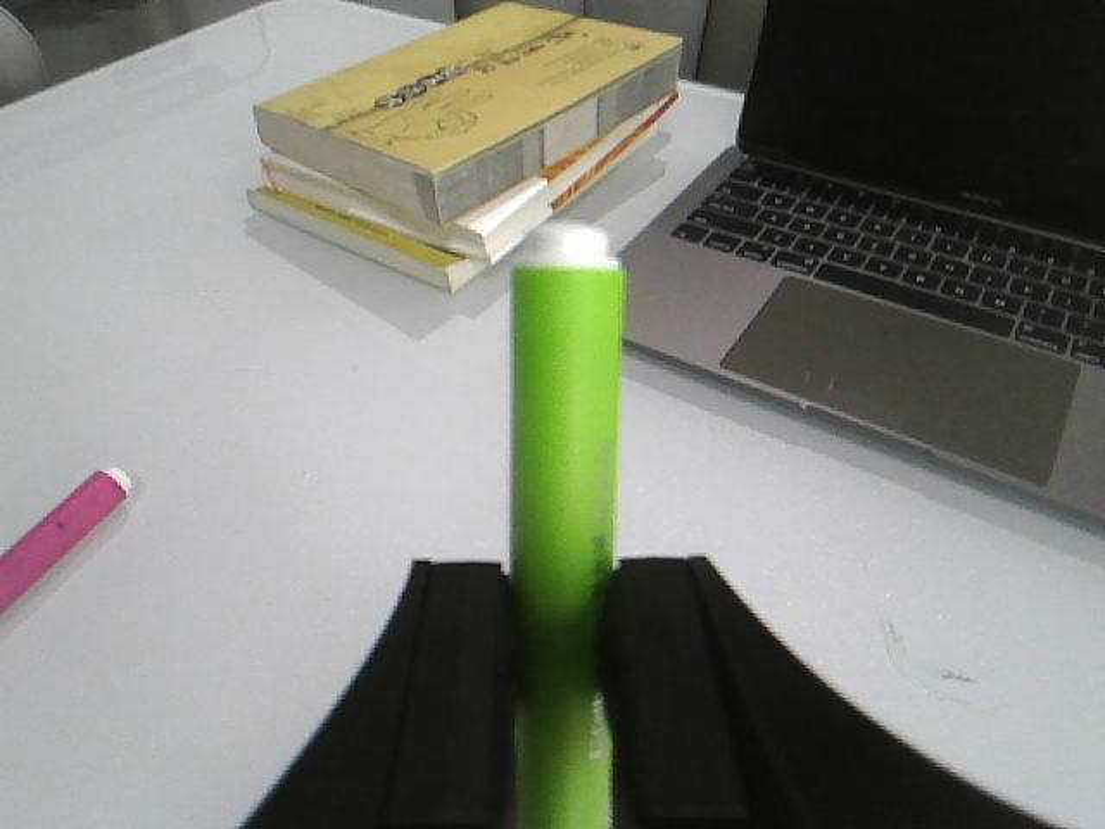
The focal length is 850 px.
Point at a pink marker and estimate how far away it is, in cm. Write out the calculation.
Pixel: (106, 491)
Opposite edges: (41, 520), (70, 550)
Size in the image = √((70 − 41)² + (550 − 520)²) = 42 px
Physical size ≈ 1.5 cm
Depth = focal length × physical size / size in the image = 850 × 1.5 / 42 = 30.4 cm
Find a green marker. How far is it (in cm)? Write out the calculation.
Pixel: (570, 284)
Opposite edges: (511, 524), (613, 525)
Size in the image = √((613 − 511)² + (525 − 524)²) = 102 px
Physical size ≈ 1.3 cm
Depth = focal length × physical size / size in the image = 850 × 1.3 / 102 = 10.8 cm
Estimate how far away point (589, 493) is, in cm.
10.6
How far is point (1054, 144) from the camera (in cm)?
45.3
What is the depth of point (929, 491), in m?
0.34
